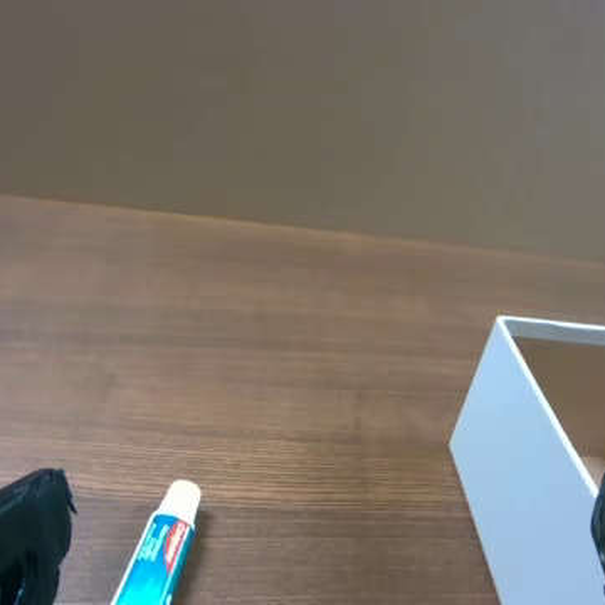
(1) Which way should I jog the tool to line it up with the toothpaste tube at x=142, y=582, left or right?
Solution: Left for the toothpaste tube at x=142, y=582.
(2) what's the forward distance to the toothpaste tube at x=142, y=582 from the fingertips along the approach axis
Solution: That'd be 8.2 cm.
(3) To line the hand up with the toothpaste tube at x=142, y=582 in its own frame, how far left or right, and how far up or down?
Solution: Shift 8.1 cm left and 13.3 cm down.
